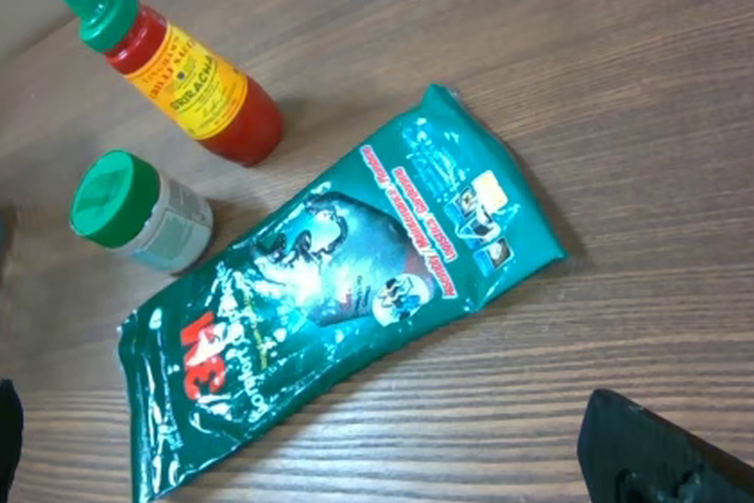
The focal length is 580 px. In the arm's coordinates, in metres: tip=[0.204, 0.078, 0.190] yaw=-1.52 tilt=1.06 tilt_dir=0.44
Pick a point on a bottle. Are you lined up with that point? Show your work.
Bottle: pixel (212, 99)
Spot straight below the gripper: (568, 487)
Error right in the image ≈ -0.162 m
Error up in the image ≈ 0.233 m
Image right, in the arm's axes = (cos(yaw), sin(yaw)) = (cos(-1.52), sin(-1.52)) = (0.051, -0.999)
Image up, in the arm's axes = (-sin(yaw), cos(yaw)) = (0.999, 0.051)
Move = error right × image right + error up × image up = -0.162 × (0.051, -0.999) + 0.233 × (0.999, 0.051) = (0.225, 0.174) m
Goal = tip + move = (0.204, 0.078) + (0.225, 0.174) = (0.429, 0.252) m
Distance to move = √(0.225² + 0.174²) = 0.284 m
Lined up (within 0.02 m)? 0.284 ≥ 0.02, so no
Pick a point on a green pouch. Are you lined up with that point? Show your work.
Green pouch: pixel (411, 235)
Spot straight below the gripper: (568, 487)
Error right in the image ≈ -0.054 m
Error up in the image ≈ 0.126 m
Image right, in the arm's axes = (cos(yaw), sin(yaw)) = (cos(-1.52), sin(-1.52)) = (0.051, -0.999)
Image up, in the arm's axes = (-sin(yaw), cos(yaw)) = (0.999, 0.051)
Move = error right × image right + error up × image up = -0.054 × (0.051, -0.999) + 0.126 × (0.999, 0.051) = (0.123, 0.060) m
Goal = tip + move = (0.204, 0.078) + (0.123, 0.060) = (0.327, 0.138) m
Distance to move = √(0.123² + 0.060²) = 0.137 m
Lined up (within 0.02 m)? 0.137 ≥ 0.02, so no
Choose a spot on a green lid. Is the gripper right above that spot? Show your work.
Green lid: pixel (117, 194)
Spot straight below the gripper: (568, 487)
Error right in the image ≈ -0.227 m
Error up in the image ≈ 0.174 m
Image right, in the arm's axes = (cos(yaw), sin(yaw)) = (cos(-1.52), sin(-1.52)) = (0.051, -0.999)
Image up, in the arm's axes = (-sin(yaw), cos(yaw)) = (0.999, 0.051)
Move = error right × image right + error up × image up = -0.227 × (0.051, -0.999) + 0.174 × (0.999, 0.051) = (0.162, 0.236) m
Goal = tip + move = (0.204, 0.078) + (0.162, 0.236) = (0.366, 0.314) m
Distance to move = √(0.162² + 0.236²) = 0.286 m
Lined up (within 0.02 m)? 0.286 ≥ 0.02, so no
